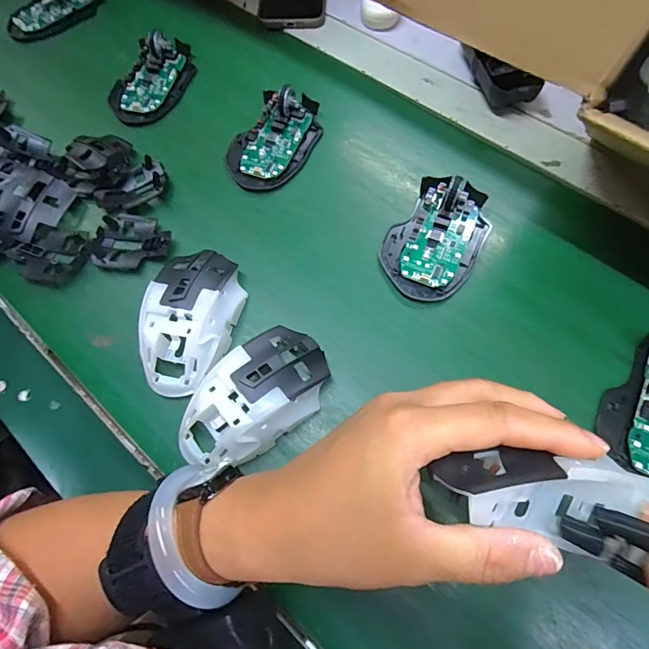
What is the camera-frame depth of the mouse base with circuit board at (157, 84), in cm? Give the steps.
Edge pixels: (177, 38), (127, 126)
Actual span across the view ≈ 10.3 cm
Span in pixels = √((177 − 127)² + (126 − 38)²) = 101 px
Focal length ≈ 410 px
Distance = focal length × actual span ÷ span in pixels = 410 × 10.3 ÷ 101 = 41.8 cm
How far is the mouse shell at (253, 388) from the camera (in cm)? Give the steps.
Edge pixels: (181, 455), (319, 346)
Actual span across the view ≈ 12.1 cm
Span in pixels = √((319 − 181)² + (455 − 346)²) = 176 px
Distance = focal length × actual span ÷ span in pixels = 410 × 12.1 ÷ 176 = 28.2 cm
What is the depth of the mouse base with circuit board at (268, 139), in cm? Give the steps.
Edge pixels: (305, 94), (244, 189)
Actual span across the view ≈ 10.6 cm
Span in pixels = √((305 − 244)² + (189 − 94)²) = 113 px
Distance = focal length × actual span ÷ span in pixels = 410 × 10.6 ÷ 113 = 38.5 cm
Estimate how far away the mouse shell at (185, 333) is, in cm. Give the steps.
Edge pixels: (213, 251), (159, 396)
Actual span across the view ≈ 11.6 cm
Span in pixels = √((213 − 159)² + (396 − 251)²) = 155 px
Distance = focal length × actual span ÷ span in pixels = 410 × 11.6 ÷ 155 = 30.7 cm
